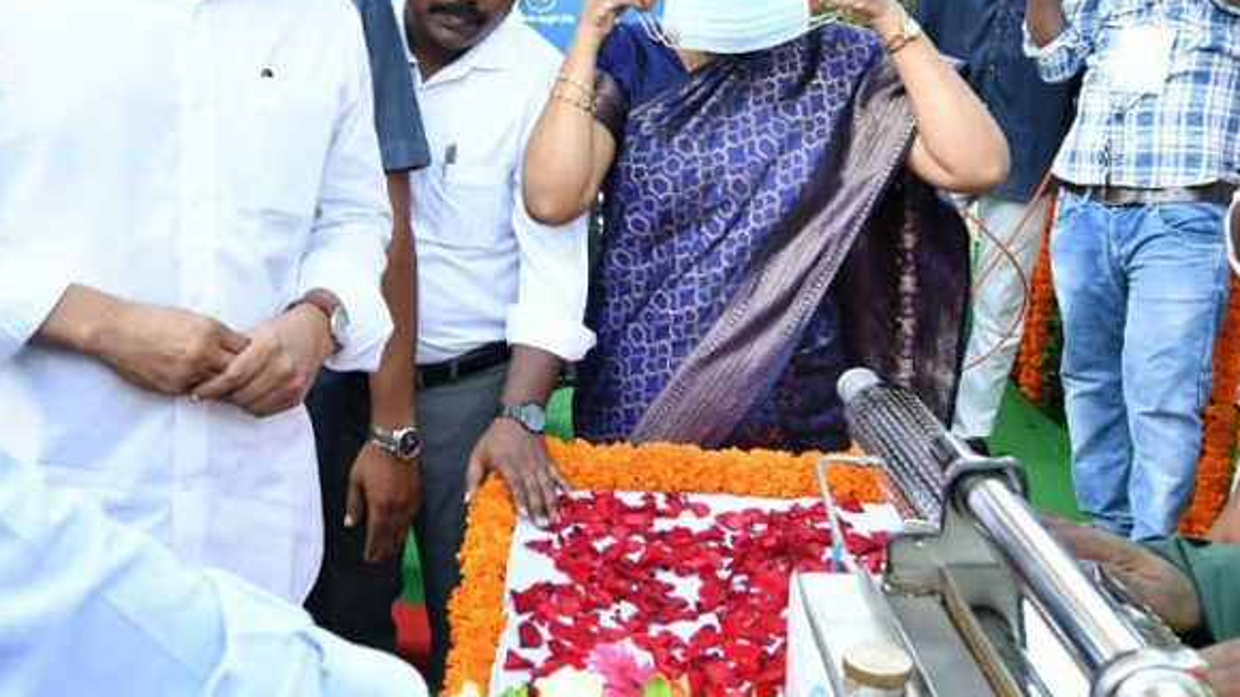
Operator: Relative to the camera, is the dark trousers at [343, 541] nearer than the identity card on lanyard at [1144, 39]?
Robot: Yes.
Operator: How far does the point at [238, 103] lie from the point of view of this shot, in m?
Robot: 1.595m.
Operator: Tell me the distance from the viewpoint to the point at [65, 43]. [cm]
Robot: 150.7cm.
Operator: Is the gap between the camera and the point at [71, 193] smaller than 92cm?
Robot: No.
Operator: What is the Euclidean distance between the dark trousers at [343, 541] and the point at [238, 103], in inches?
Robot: 30.6in.
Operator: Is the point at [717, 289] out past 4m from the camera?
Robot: No.
